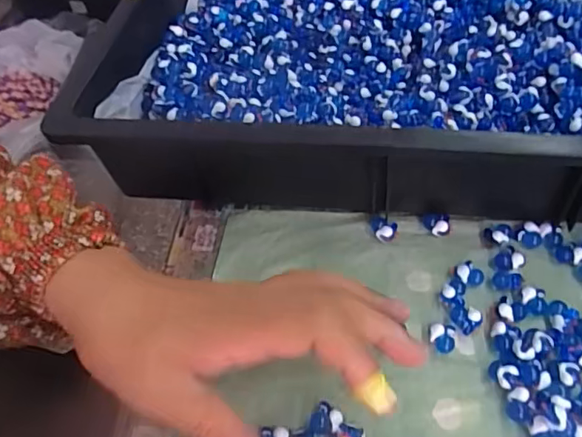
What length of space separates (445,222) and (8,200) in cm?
27.1

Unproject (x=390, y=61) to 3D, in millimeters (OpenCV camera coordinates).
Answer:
(89, -140, 462)

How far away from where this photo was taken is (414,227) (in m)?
0.386

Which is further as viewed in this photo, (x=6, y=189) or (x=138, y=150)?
(x=138, y=150)

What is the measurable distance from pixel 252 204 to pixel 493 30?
0.823 feet

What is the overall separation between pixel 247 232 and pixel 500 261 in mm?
183

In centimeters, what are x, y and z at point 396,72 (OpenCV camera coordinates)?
(9.2, -12.7, 45.0)

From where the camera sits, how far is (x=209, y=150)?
13.54 inches

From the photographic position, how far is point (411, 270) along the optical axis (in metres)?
0.365

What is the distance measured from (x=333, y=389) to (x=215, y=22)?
0.356m

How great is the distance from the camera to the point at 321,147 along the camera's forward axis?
12.67 inches

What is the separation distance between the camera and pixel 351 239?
1.259ft

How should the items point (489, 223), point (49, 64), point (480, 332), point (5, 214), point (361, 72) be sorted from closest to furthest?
1. point (5, 214)
2. point (480, 332)
3. point (489, 223)
4. point (361, 72)
5. point (49, 64)

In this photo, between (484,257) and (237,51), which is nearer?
(484,257)

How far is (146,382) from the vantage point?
0.255 meters

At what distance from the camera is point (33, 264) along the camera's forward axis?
0.287 meters

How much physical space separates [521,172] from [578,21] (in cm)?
16.9

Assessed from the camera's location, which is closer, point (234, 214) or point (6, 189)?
point (6, 189)

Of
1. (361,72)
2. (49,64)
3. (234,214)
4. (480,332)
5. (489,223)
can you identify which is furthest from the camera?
(49,64)

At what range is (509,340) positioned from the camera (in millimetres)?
317

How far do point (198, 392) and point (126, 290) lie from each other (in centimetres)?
6.5

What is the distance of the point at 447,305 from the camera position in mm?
338

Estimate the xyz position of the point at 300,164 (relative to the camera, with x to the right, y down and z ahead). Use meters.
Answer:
(0.007, -0.035, 0.343)
